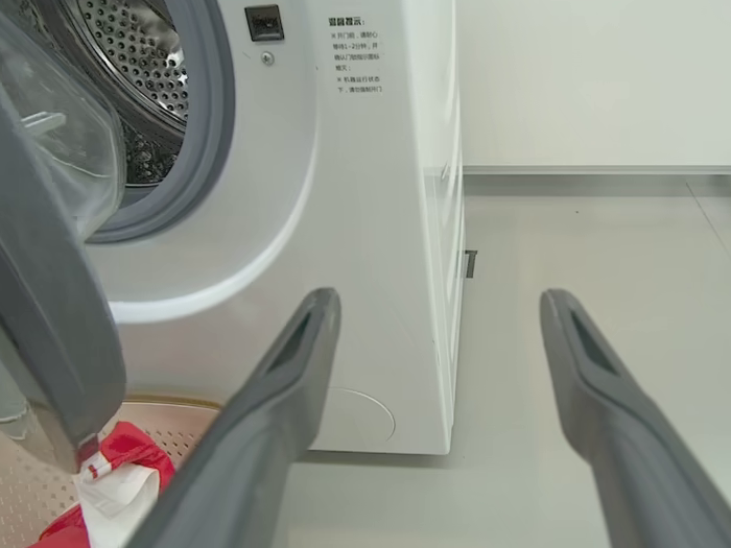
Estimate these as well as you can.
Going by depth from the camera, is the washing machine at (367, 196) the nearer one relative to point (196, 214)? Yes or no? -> yes
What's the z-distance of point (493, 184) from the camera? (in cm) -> 107.5 cm
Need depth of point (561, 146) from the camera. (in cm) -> 92.5 cm
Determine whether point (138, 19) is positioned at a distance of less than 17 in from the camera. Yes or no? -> no
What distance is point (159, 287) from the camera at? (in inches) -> 18.7 in
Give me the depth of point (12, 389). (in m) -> 0.204 m
